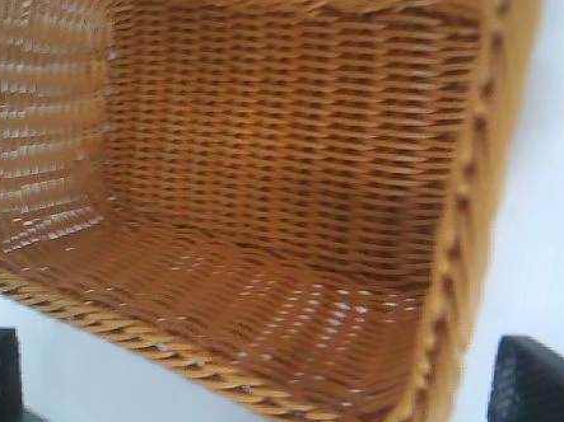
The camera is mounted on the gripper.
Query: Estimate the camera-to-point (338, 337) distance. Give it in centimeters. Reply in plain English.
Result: Around 26.9 cm.
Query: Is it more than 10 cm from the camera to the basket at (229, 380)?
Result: yes
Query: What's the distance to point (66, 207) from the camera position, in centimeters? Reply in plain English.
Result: The camera is 36.9 cm from point (66, 207).
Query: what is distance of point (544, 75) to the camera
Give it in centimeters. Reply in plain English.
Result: About 25.7 cm.
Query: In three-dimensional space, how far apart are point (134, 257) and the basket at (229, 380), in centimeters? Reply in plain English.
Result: Roughly 11.3 cm.
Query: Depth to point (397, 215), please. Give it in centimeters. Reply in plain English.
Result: 28.8 cm or so.
